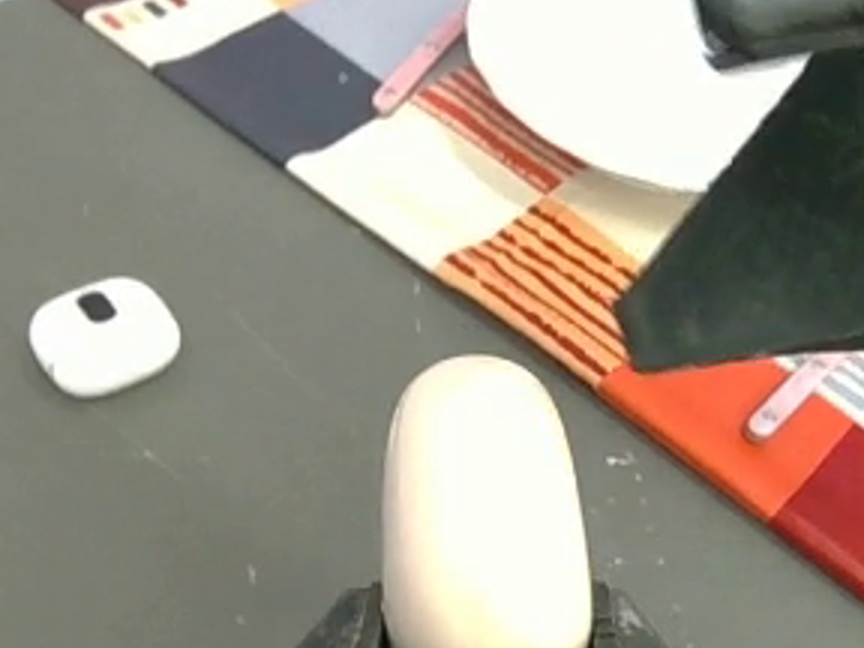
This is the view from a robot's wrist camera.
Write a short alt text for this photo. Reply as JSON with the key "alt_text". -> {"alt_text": "Close view from a gripper of a grey tabletop with a small white rounded object, a colourful patchwork placemat and a white plate"}
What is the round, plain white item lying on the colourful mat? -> a plate
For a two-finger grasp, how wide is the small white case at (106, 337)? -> Around 5.4 cm.
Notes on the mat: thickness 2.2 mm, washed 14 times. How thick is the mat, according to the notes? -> 2.2 mm
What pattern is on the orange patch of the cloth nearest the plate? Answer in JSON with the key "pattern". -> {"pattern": "dark red stripes"}
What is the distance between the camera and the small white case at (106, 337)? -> Around 45.0 cm.
